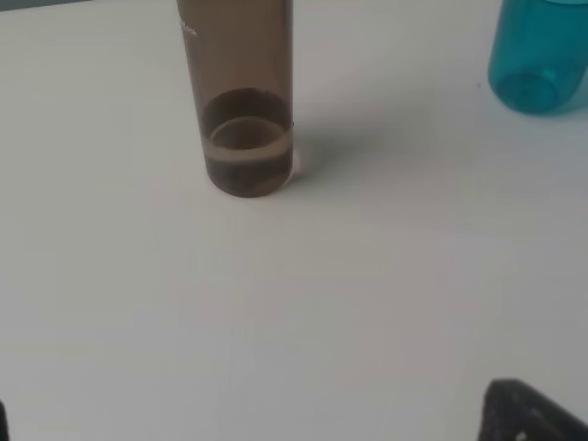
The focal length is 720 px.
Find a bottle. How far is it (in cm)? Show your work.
Pixel: (238, 81)
Edges: (190, 73), (292, 73)
Apparent span = 292 - 190 = 102 px
True span ≈ 6.0 cm
Distance from the camera = focal length × true span / apparent span = 720 × 6.0 / 102 = 42.4 cm
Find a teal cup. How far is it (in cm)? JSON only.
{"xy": [544, 29], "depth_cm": 44.8}
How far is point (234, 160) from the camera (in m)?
0.45
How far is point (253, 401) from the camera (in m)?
0.39
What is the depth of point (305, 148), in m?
0.50
